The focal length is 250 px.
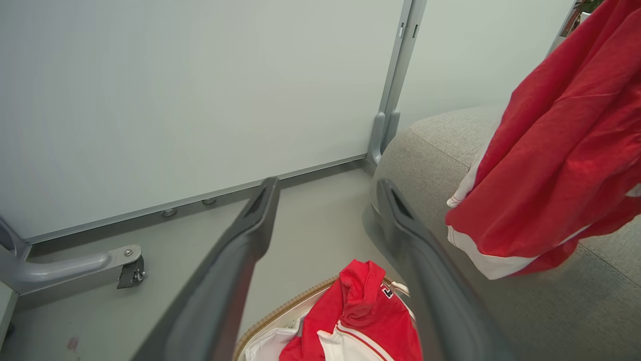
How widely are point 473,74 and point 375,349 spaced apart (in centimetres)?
100.9

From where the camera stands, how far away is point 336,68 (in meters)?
0.634

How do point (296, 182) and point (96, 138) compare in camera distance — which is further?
point (296, 182)

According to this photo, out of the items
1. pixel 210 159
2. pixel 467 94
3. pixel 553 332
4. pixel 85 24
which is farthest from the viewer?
pixel 467 94

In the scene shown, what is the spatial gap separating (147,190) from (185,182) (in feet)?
0.269

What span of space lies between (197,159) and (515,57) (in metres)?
1.306

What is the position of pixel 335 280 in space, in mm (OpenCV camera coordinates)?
(23, 183, 408)

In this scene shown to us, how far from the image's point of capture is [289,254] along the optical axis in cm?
61.3

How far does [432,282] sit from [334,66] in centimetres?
64.2

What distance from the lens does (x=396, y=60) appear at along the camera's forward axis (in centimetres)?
72.7

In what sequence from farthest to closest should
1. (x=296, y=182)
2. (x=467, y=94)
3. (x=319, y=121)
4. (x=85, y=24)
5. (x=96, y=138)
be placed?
(x=467, y=94) → (x=296, y=182) → (x=319, y=121) → (x=96, y=138) → (x=85, y=24)

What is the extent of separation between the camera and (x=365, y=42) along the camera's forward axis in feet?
2.080

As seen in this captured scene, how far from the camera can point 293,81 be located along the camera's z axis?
595mm

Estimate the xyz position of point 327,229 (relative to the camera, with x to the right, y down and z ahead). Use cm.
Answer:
(1.6, 16.3, 68.8)

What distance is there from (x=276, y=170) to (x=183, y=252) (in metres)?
0.322

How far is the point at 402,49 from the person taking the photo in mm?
711

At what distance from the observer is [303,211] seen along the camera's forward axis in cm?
73.7

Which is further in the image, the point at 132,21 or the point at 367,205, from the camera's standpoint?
the point at 367,205

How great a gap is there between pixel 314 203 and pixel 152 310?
472 mm

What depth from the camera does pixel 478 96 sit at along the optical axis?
1045mm

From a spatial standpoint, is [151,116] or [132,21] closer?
[132,21]

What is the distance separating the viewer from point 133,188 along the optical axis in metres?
0.541

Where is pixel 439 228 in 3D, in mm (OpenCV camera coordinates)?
(217, 105, 444)
